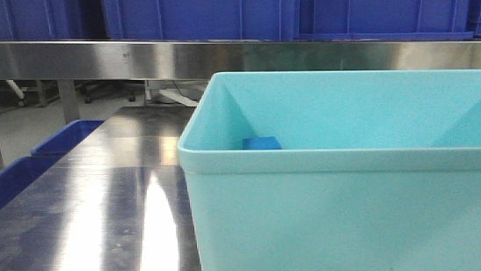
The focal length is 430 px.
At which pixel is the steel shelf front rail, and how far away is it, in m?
(100, 60), 0.690 m
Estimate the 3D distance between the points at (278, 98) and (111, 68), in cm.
35.5
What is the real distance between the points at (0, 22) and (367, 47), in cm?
60.7
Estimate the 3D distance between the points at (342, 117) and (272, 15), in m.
0.35
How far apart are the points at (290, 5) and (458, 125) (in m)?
0.39
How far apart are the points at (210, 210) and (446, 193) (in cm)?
14.4
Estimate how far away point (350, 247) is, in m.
0.28
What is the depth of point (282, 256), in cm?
28.0
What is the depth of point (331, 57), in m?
0.68
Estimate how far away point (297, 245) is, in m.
0.28
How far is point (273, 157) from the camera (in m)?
0.25
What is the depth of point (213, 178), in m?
0.25
